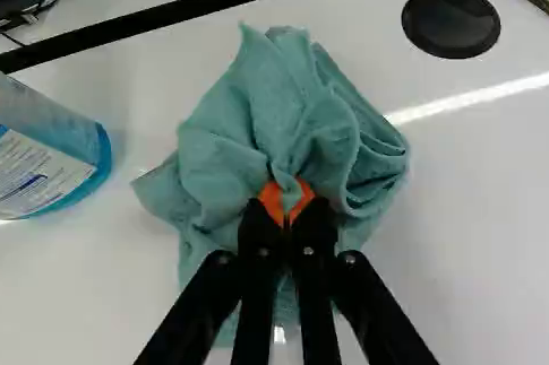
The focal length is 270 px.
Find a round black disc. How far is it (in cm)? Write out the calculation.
Location: (451, 22)
Edges: (402, 22), (499, 22)
Span in pixels = 499 - 402 = 97 px
Actual span ≈ 9.0 cm
Distance = focal length * actual span / span in pixels = 270 * 9.0 / 97 = 25.1 cm
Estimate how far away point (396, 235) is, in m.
0.200
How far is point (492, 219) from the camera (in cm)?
19.8
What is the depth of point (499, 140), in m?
0.218
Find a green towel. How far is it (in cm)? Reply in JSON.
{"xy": [280, 105], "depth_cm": 15.4}
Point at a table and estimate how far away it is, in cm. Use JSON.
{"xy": [523, 168], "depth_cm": 20.8}
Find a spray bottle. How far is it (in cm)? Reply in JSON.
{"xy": [18, 150], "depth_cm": 16.3}
